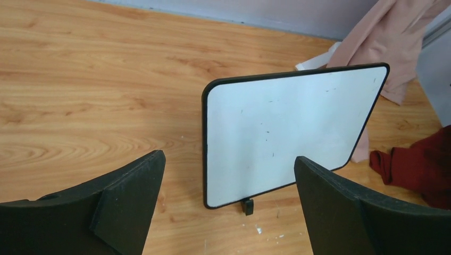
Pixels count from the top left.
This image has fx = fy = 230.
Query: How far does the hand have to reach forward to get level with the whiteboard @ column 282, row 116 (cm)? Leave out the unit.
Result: 13.0
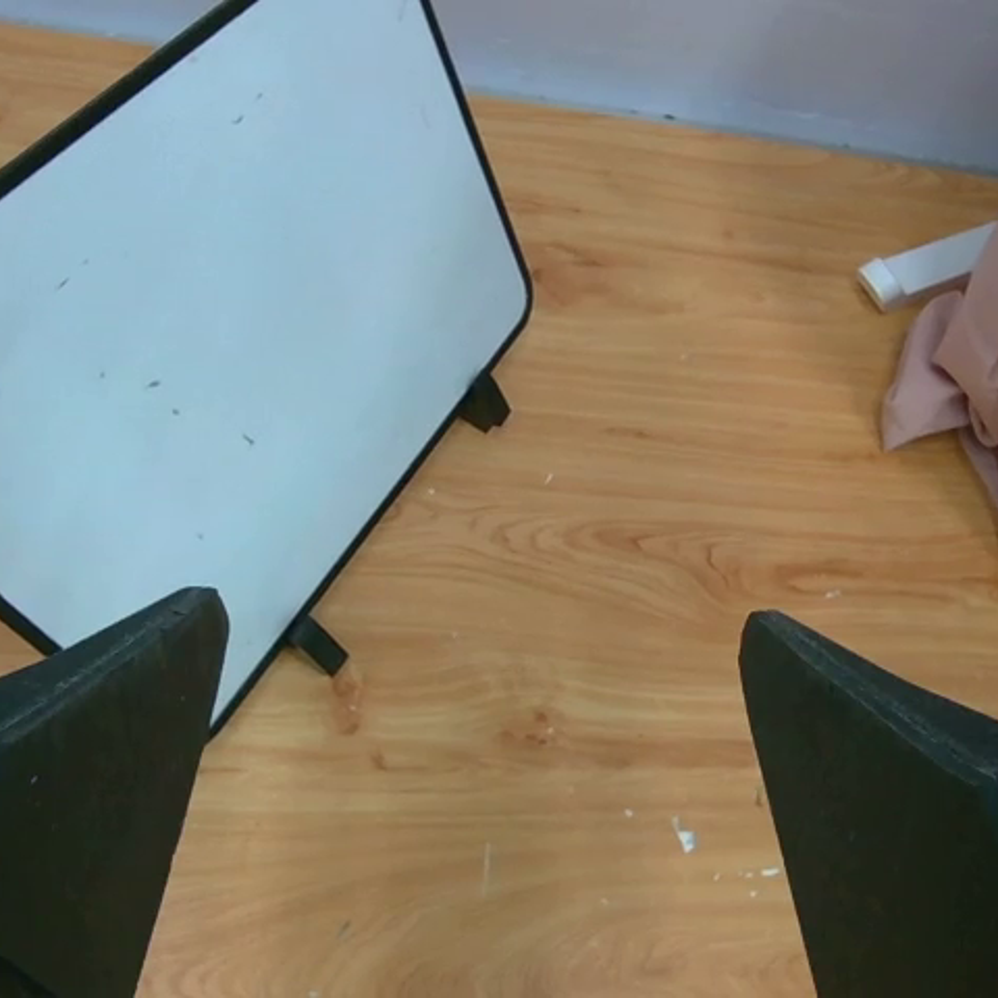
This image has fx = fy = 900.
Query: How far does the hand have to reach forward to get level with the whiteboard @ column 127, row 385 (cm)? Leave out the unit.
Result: 14.5
